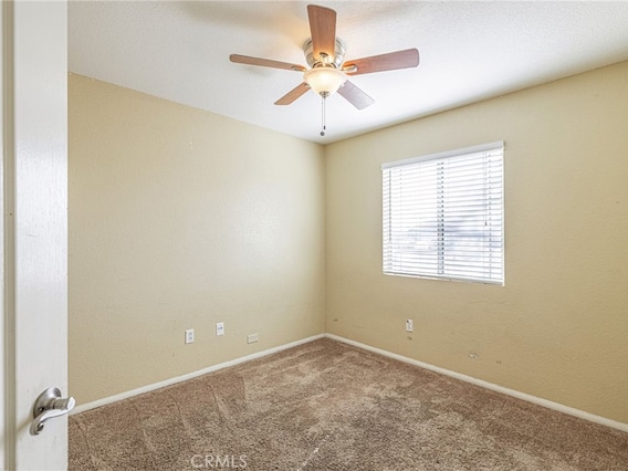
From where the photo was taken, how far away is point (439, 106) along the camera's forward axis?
110 inches

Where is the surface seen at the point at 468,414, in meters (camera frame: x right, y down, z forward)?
(1.08, 1.25, 2.24)

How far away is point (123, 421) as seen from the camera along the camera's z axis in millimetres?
2219

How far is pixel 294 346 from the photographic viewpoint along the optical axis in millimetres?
3642

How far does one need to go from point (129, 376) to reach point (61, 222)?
2.39 metres

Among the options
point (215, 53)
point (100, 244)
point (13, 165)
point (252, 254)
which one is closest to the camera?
point (13, 165)

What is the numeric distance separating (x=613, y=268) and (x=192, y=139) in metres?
3.33

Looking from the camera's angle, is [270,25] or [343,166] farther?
[343,166]

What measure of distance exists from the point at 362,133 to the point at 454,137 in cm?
105

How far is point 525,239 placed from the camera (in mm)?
2444

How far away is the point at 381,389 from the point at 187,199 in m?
2.30

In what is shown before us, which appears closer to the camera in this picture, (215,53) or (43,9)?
(43,9)

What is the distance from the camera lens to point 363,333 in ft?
11.8

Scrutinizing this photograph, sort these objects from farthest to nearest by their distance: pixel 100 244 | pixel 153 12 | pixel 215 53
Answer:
pixel 100 244 → pixel 215 53 → pixel 153 12

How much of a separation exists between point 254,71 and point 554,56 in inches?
76.1

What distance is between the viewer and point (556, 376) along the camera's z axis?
2283 millimetres

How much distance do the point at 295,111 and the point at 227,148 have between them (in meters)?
0.76

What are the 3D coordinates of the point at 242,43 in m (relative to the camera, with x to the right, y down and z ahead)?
(-0.42, -1.14, 1.94)

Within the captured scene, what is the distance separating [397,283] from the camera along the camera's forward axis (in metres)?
3.29

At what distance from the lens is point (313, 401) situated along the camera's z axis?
8.02ft

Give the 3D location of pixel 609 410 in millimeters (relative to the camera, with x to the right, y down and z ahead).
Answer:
(1954, 1156, 2071)

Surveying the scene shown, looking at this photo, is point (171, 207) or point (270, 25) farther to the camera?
point (171, 207)

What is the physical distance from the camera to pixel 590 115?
2.14 m
